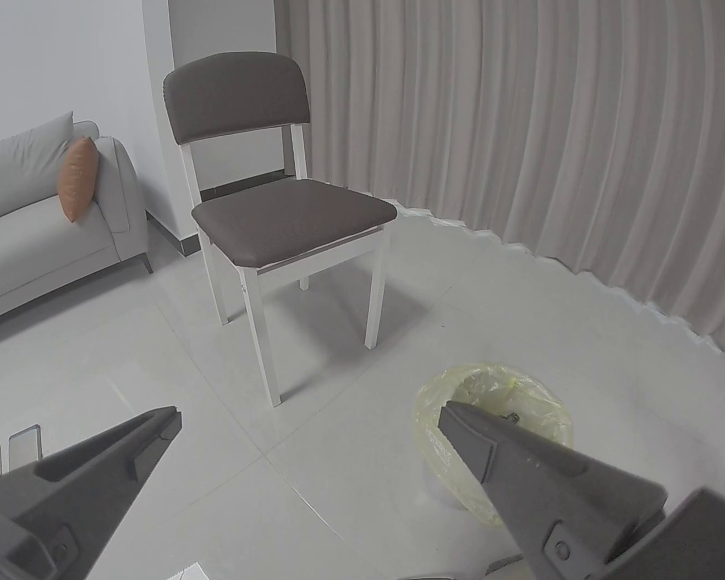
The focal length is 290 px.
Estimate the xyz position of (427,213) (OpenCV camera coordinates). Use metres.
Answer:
(0.415, -0.467, 1.753)

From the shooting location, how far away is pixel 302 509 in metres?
0.491

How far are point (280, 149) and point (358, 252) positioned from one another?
6.666ft

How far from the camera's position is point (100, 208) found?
30.17 inches

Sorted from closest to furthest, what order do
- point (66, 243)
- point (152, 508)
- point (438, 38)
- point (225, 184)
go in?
point (152, 508)
point (66, 243)
point (438, 38)
point (225, 184)

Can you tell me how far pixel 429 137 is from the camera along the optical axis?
4.955 ft

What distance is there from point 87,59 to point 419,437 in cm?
221.5

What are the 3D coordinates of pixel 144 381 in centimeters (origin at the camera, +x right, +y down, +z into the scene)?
(-61.2, 28.1, 65.2)

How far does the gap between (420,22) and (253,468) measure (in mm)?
1977

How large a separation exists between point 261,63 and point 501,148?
1224mm

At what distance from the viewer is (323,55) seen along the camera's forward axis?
5.115ft

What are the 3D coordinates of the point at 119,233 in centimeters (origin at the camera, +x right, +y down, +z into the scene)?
(-95.4, -21.8, 85.4)

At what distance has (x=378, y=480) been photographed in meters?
0.562

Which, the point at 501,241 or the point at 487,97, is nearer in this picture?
the point at 487,97

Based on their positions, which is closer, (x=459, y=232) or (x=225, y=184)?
(x=459, y=232)

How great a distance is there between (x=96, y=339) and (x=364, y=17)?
215.3 centimetres

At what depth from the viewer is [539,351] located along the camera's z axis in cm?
89.9

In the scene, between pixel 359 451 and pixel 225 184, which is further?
pixel 225 184

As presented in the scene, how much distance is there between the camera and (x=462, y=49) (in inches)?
44.55

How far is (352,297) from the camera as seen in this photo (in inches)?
42.04

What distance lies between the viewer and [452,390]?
484 mm

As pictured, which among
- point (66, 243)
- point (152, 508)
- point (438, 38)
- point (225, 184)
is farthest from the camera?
point (225, 184)

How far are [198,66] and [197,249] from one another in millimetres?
958
